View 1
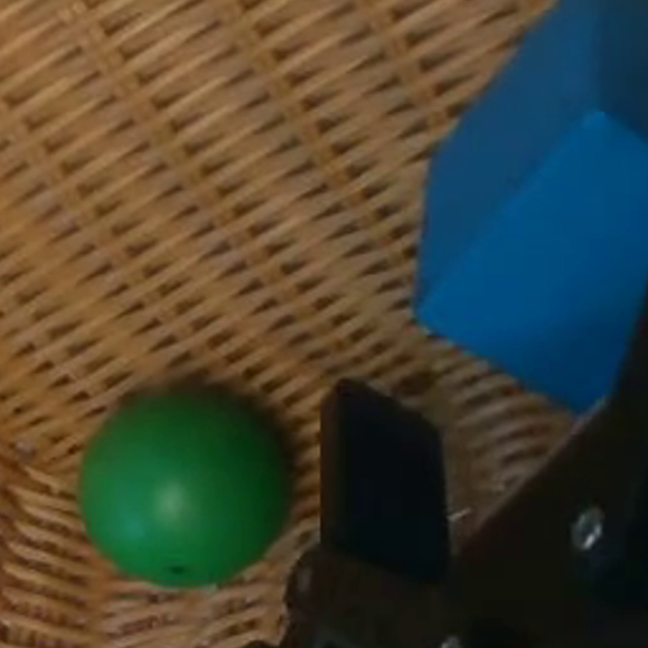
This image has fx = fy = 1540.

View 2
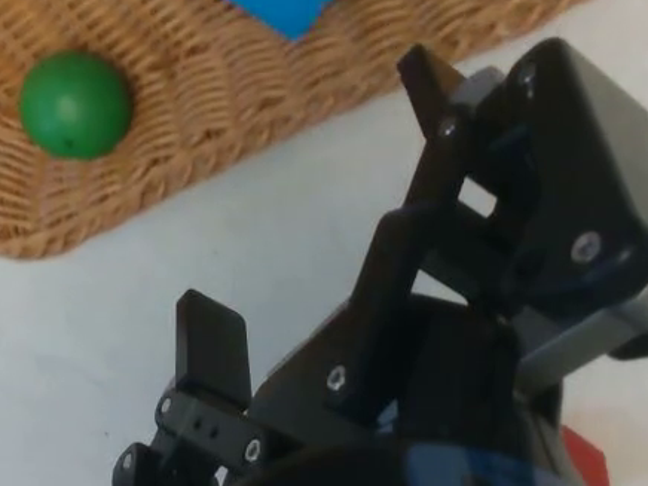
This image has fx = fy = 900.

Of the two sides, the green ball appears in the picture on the left.
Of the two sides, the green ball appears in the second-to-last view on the left.
